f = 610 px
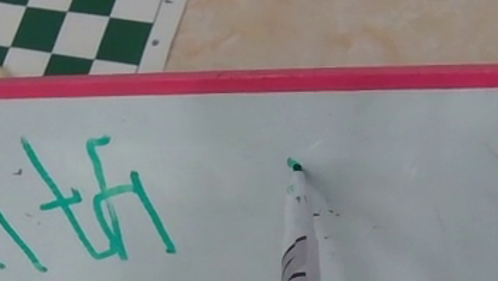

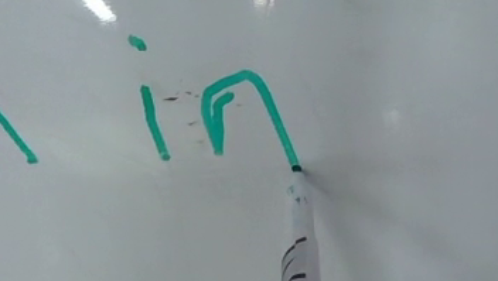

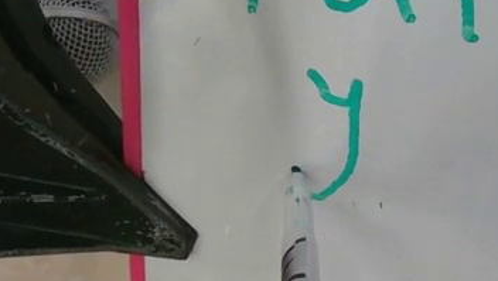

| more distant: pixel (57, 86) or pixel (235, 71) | pixel (57, 86) |
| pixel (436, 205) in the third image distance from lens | 18.2cm |
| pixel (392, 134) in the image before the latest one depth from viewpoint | 17.7cm |
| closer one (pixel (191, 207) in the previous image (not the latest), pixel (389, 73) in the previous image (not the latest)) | pixel (389, 73) in the previous image (not the latest) |
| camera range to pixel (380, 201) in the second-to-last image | 18.9cm |
